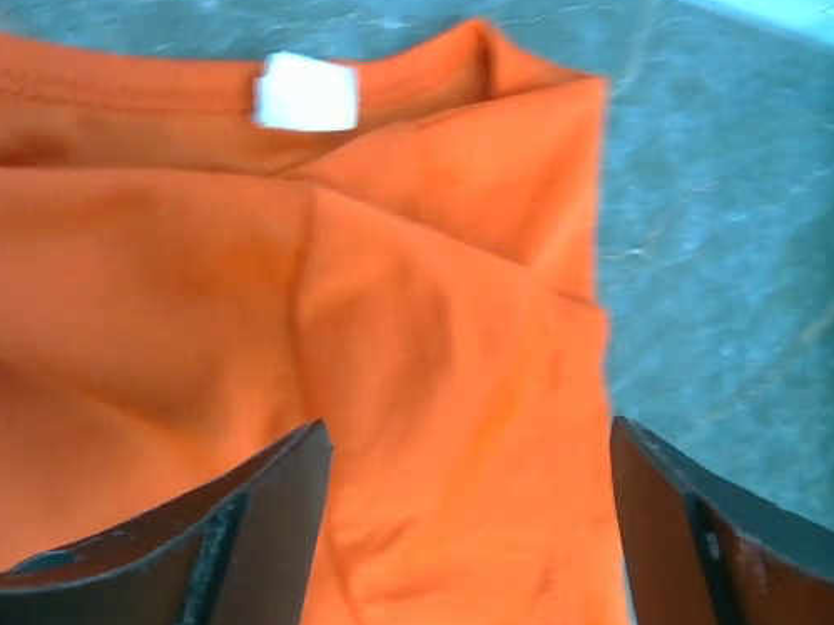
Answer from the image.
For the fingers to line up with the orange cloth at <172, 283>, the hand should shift 7 cm to the left.
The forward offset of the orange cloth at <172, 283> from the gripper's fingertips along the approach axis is 3 cm.
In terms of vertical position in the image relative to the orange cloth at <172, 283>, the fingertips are further down.
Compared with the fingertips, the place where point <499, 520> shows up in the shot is lower.
